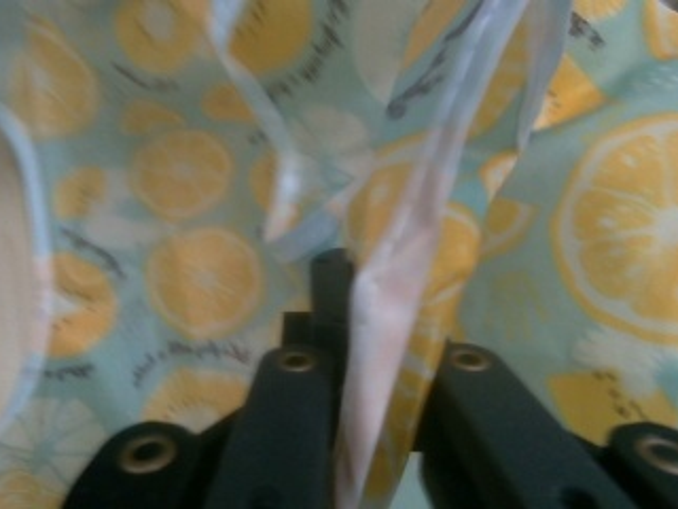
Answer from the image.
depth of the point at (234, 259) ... 205 millimeters
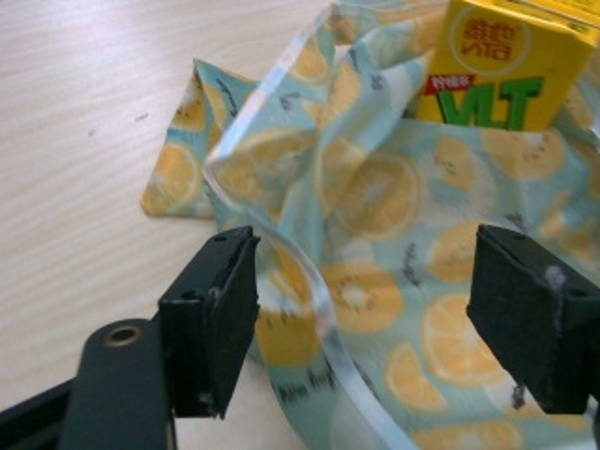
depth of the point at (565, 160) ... 192 millimeters
